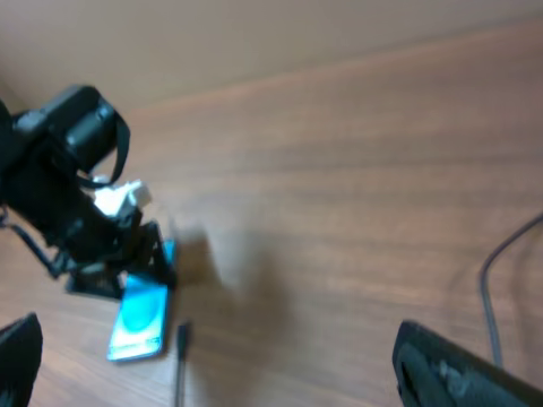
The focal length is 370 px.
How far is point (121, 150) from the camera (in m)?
0.345
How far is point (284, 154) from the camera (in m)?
0.480
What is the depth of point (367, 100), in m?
0.473
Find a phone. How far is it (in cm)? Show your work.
Pixel: (139, 327)
Edge pixels: (133, 358), (153, 283)
Size in the image = √((153 − 133)² + (358 − 283)²) = 78 px
Physical size ≈ 8.1 cm
Depth = focal length × physical size ÷ size in the image = 370 × 8.1 ÷ 78 = 38.4 cm
